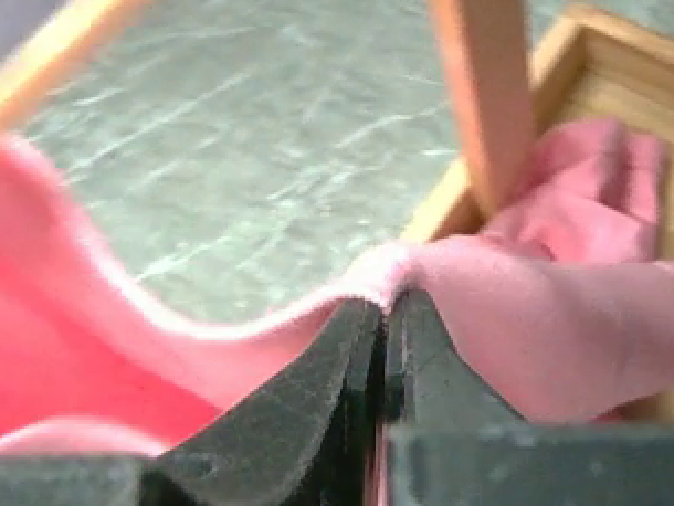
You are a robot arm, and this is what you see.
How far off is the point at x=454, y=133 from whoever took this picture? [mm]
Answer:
That's 558 mm.
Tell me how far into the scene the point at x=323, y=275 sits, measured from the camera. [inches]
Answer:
It's roughly 21.4 in from the lens.
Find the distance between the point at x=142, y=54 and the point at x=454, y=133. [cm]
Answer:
24.5 cm or so.
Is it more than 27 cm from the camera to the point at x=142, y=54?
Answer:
yes
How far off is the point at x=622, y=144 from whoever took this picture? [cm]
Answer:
Looks like 48.8 cm.
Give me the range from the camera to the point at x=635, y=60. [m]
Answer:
It's roughly 0.504 m from the lens.
